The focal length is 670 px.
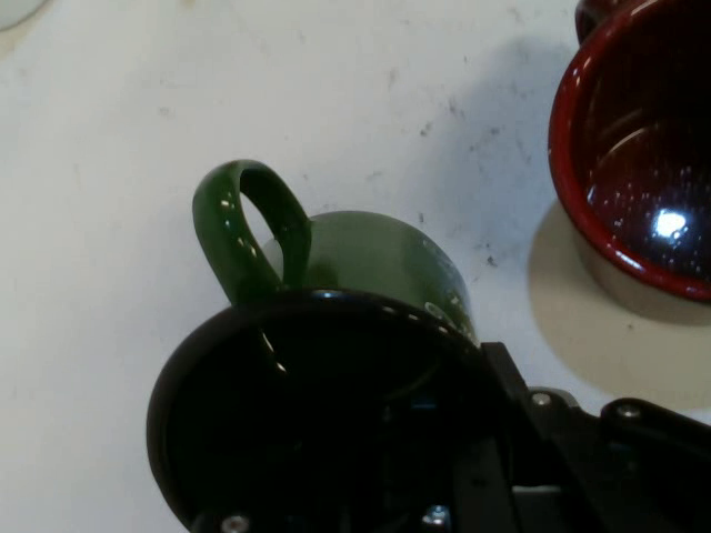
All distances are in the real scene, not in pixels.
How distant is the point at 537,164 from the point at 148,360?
0.202 meters

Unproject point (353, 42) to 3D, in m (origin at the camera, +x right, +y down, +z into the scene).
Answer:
(-0.001, -0.109, 0.328)

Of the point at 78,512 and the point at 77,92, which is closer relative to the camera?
the point at 78,512

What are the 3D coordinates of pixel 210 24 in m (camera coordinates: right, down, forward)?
(-0.077, -0.128, 0.358)

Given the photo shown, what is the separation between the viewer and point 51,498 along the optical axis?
325 mm

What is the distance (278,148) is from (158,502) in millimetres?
175

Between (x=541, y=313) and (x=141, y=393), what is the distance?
189mm

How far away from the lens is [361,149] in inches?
12.38

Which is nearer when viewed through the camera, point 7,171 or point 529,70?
point 529,70

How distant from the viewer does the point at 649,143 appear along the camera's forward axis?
271 mm

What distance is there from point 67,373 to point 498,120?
0.790 feet

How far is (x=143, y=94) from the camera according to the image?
0.361m

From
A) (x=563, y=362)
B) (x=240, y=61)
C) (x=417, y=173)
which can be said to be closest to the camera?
(x=563, y=362)

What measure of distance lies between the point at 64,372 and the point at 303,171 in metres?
0.156

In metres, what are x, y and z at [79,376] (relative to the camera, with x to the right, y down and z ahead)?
(-0.137, 0.055, 0.335)

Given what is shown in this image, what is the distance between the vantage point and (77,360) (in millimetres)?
337

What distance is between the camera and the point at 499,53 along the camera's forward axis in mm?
304

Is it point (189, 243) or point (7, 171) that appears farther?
point (7, 171)

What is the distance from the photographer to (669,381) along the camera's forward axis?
0.255 metres

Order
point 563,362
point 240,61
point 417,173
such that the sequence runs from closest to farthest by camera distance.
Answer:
point 563,362
point 417,173
point 240,61

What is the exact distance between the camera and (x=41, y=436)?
1.096 ft

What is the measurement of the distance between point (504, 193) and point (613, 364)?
83 mm

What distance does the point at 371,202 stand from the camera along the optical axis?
307 mm
